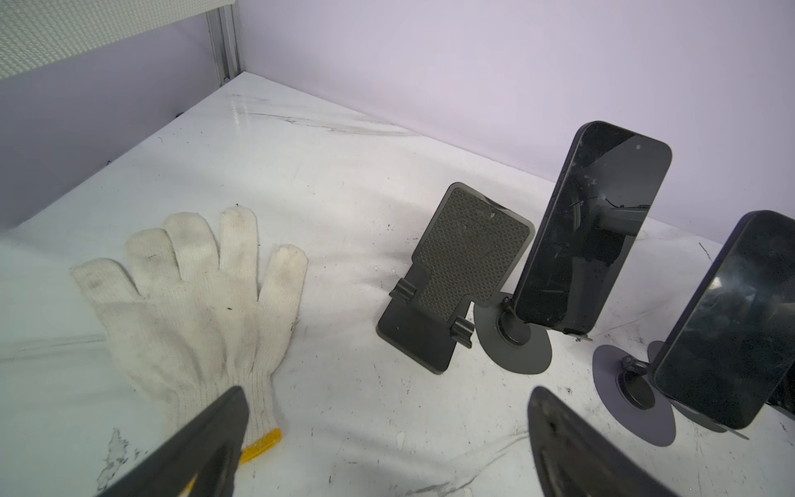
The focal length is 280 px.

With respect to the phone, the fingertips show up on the left side of the frame.
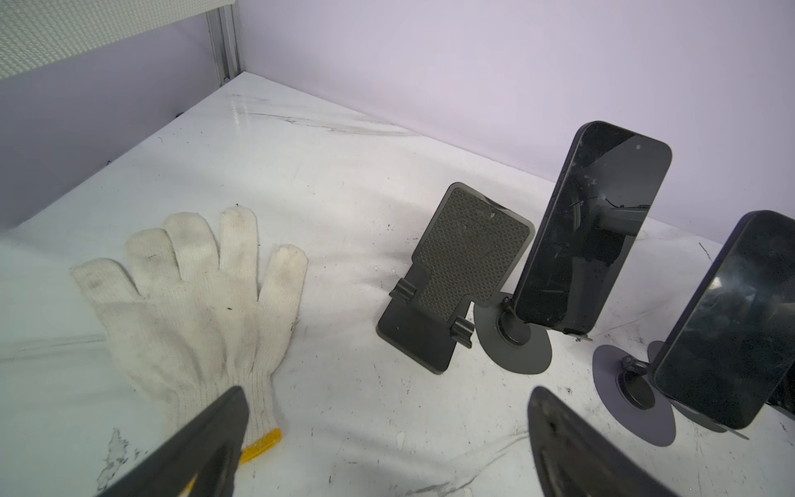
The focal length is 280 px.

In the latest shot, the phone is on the right.
